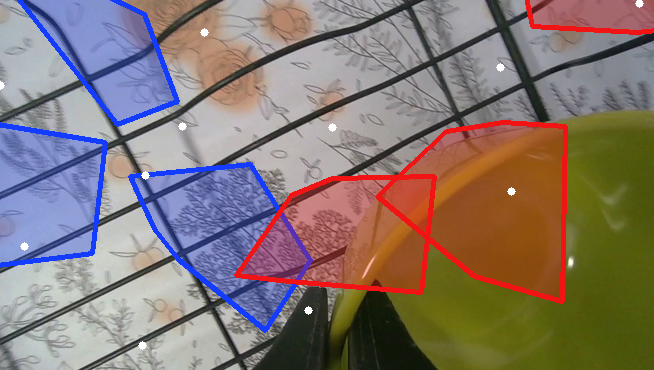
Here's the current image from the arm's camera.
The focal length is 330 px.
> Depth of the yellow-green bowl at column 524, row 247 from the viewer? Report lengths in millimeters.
138 millimeters
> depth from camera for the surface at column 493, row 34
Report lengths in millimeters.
170 millimeters
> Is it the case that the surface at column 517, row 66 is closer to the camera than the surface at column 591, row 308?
nope
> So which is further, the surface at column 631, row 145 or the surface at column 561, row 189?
the surface at column 561, row 189
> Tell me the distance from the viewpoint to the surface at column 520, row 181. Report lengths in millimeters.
126 millimeters
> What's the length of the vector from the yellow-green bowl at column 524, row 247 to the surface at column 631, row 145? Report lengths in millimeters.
56 millimeters
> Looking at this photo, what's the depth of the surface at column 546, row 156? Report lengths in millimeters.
115 millimeters
